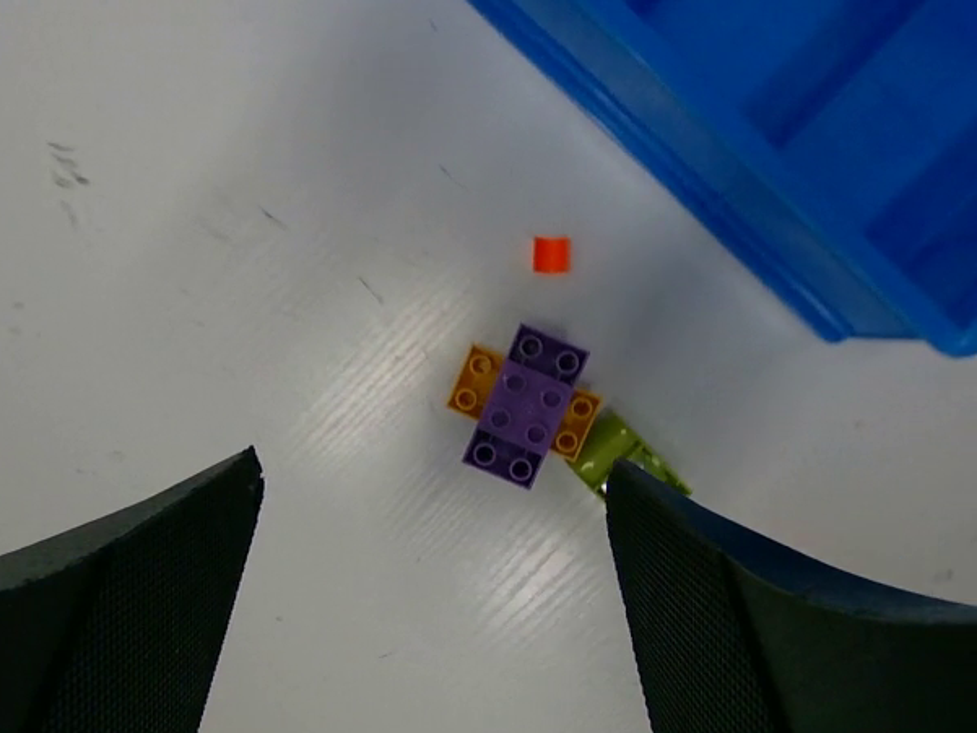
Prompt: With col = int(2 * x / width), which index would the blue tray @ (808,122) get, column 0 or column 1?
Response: Column 1.

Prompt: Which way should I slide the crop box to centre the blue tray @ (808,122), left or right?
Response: Right.

